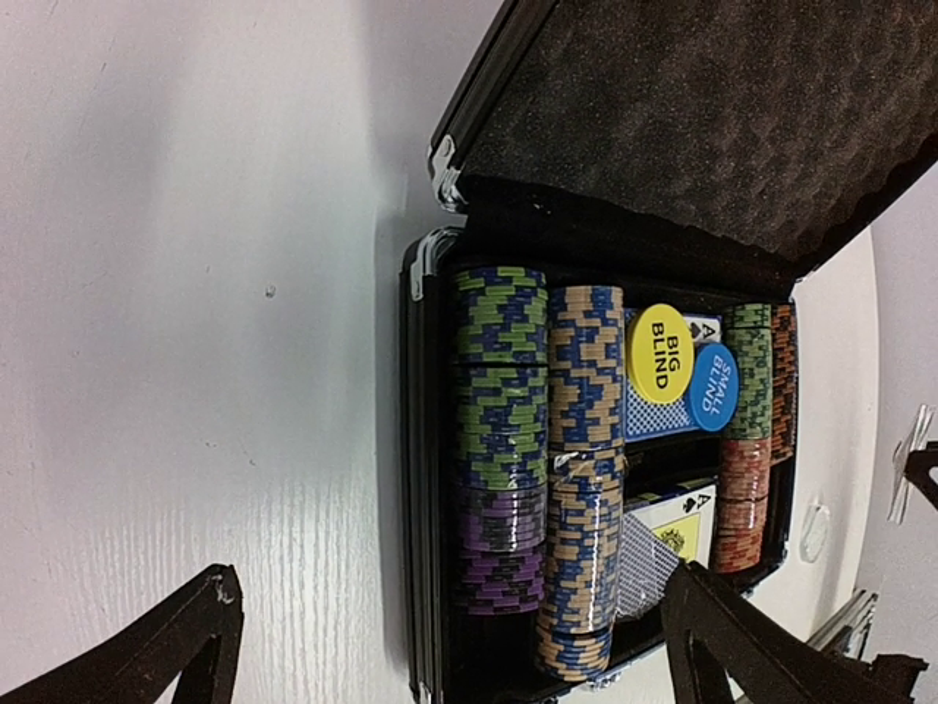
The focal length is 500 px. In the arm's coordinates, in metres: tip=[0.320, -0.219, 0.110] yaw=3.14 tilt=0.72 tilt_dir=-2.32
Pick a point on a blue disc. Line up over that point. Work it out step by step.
Blue disc: at (711, 399)
Where the gripper would land: (315, 493)
Gap right in the picture: about 0.203 m
Gap up in the picture: about 0.031 m
Picture right, in the arm's axes = (cos(yaw), sin(yaw)) = (cos(3.14), sin(3.14)) = (-1.000, 0.002)
Picture up, in the arm's axes = (-sin(yaw), cos(yaw)) = (-0.002, -1.000)
Move = gap right * picture right + gap up * picture up = 0.203 * (-1.000, 0.002) + 0.031 * (-0.002, -1.000) = (-0.203, -0.031) m
Target = tip + move = (0.320, -0.219) + (-0.203, -0.031) = (0.117, -0.250) m
Length of the move = sqrt((-0.203)^2 + (-0.031)^2) = 0.205 m
Lined up already (within 0.02 m)? 0.205 >= 0.02, so no
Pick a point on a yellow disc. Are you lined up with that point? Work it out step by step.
Yellow disc: at (660, 355)
Where the gripper would land: (315, 493)
Gap right in the picture: about 0.156 m
Gap up in the picture: about 0.055 m
Picture right, in the arm's axes = (cos(yaw), sin(yaw)) = (cos(3.14), sin(3.14)) = (-1.000, 0.002)
Picture up, in the arm's axes = (-sin(yaw), cos(yaw)) = (-0.002, -1.000)
Move = gap right * picture right + gap up * picture up = 0.156 * (-1.000, 0.002) + 0.055 * (-0.002, -1.000) = (-0.156, -0.055) m
Target = tip + move = (0.320, -0.219) + (-0.156, -0.055) = (0.164, -0.274) m
Length of the move = sqrt((-0.156)^2 + (-0.055)^2) = 0.165 m
Lined up (within 0.02 m)? 0.165 >= 0.02, so no
